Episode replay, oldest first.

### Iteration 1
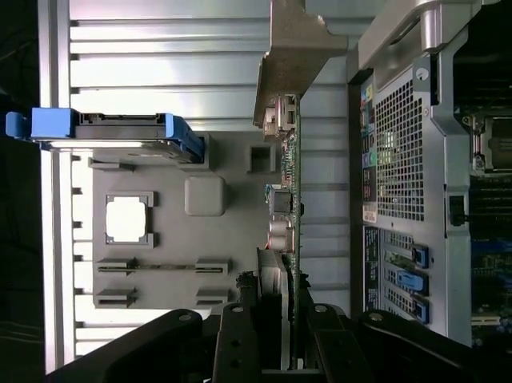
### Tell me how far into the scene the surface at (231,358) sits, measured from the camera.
The surface at (231,358) has a depth from the camera of 0.078 metres.

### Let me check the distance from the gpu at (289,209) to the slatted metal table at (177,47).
A straight line from the gpu at (289,209) to the slatted metal table at (177,47) would be 0.315 metres long.

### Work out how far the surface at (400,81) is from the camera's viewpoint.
The range from the camera to the surface at (400,81) is 0.262 metres.

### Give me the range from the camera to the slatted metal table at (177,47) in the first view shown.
The scene depth at the slatted metal table at (177,47) in the first view shown is 0.372 metres.


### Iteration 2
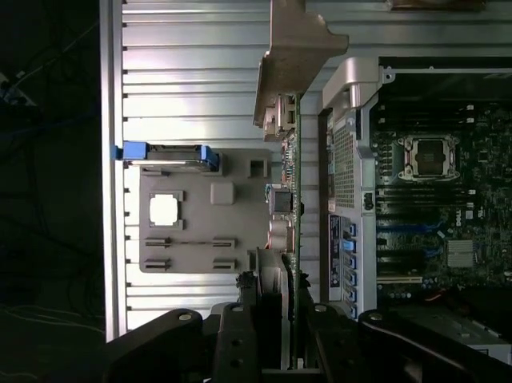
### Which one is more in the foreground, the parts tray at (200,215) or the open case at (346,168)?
When the parts tray at (200,215) and the open case at (346,168) are compared by distance to the camera, the closer is the open case.

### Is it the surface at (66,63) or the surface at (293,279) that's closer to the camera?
Of the surface at (66,63) and the surface at (293,279), the one in front from the camera's view is the surface at (293,279).

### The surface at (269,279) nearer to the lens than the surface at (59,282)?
yes

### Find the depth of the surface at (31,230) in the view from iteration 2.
The camera's distance to the surface at (31,230) in the view from iteration 2 comes out to 1.347 metres.


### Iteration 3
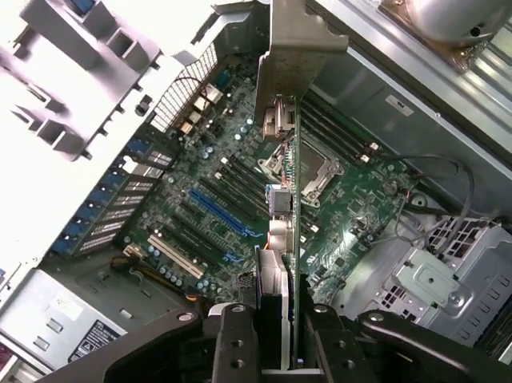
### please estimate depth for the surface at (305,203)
Relative to the camera, the surface at (305,203) sits at a depth of 0.429 metres.

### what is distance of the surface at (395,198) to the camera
From the lens, the surface at (395,198) is about 0.433 metres away.

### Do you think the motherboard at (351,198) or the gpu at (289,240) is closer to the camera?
Of the gpu at (289,240) and the motherboard at (351,198), the one nearer the lens is the gpu.


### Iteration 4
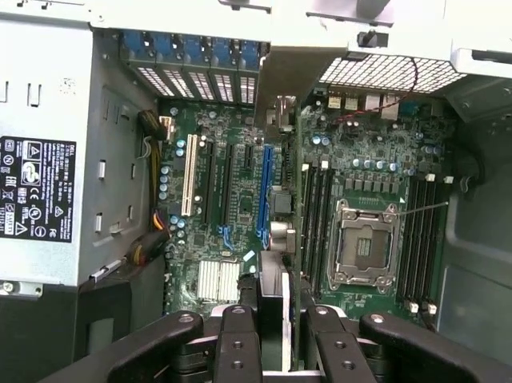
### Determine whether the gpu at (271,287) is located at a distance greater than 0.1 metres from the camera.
yes

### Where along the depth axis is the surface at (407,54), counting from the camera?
The surface at (407,54) appears at a camera distance of 0.195 metres.

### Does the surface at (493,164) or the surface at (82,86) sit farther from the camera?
Seen from the camera, of the surface at (493,164) and the surface at (82,86) the further one is the surface at (493,164).


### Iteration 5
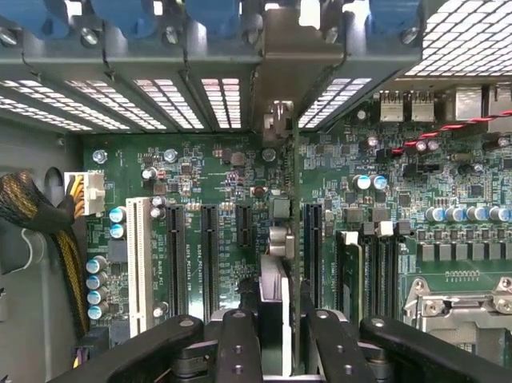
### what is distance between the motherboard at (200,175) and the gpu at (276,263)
Measured in 3D, the distance from the motherboard at (200,175) to the gpu at (276,263) is 0.077 metres.


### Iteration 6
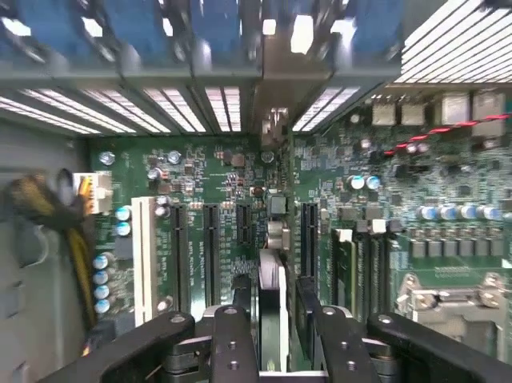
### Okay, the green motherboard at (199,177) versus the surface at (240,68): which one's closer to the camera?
Between the green motherboard at (199,177) and the surface at (240,68), the one that comes first in depth is the surface at (240,68).

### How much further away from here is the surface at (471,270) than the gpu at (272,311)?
With the gpu at (272,311) set to zero depth, the surface at (471,270) sits at 0.087 metres.

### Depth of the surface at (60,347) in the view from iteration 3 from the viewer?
The z-distance from the camera to the surface at (60,347) in the view from iteration 3 is 0.280 metres.

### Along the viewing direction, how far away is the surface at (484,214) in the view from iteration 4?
In camera coordinates, the surface at (484,214) in the view from iteration 4 has a depth of 0.300 metres.

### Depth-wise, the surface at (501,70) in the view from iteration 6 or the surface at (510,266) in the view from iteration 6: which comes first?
In the comparison between the surface at (501,70) in the view from iteration 6 and the surface at (510,266) in the view from iteration 6, the closer to the camera is the surface at (501,70) in the view from iteration 6.

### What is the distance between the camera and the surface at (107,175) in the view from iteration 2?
The surface at (107,175) in the view from iteration 2 appears at a camera distance of 0.526 metres.

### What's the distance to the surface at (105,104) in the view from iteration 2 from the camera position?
The z-distance from the camera to the surface at (105,104) in the view from iteration 2 is 0.525 metres.

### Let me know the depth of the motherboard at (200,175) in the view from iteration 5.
The distance from the camera to the motherboard at (200,175) in the view from iteration 5 is 0.188 metres.

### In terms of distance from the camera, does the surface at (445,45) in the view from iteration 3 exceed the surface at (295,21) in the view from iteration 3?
yes

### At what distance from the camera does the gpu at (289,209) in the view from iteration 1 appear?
The gpu at (289,209) in the view from iteration 1 lies at roughly 0.138 metres from the camera.

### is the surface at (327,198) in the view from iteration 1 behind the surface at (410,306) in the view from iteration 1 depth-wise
yes

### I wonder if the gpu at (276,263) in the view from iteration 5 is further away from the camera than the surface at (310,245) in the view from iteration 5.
no

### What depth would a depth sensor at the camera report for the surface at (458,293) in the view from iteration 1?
The picture puts the surface at (458,293) in the view from iteration 1 at a depth of 0.205 metres.

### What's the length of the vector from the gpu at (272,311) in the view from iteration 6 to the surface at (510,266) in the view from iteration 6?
As the crow flies, the gpu at (272,311) in the view from iteration 6 to the surface at (510,266) in the view from iteration 6 is 0.186 metres.

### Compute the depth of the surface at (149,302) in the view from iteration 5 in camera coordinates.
Judging by eye, the surface at (149,302) in the view from iteration 5 is 0.182 metres from the camera.

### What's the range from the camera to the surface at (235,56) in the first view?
Seen from the camera, the surface at (235,56) in the first view lies at a depth of 0.372 metres.

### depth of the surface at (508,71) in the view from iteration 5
The camera is separated from the surface at (508,71) in the view from iteration 5 by 0.149 metres.

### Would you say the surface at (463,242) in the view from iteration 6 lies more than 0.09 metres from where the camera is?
yes

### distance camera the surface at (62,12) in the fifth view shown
From the lens, the surface at (62,12) in the fifth view shown is about 0.072 metres away.

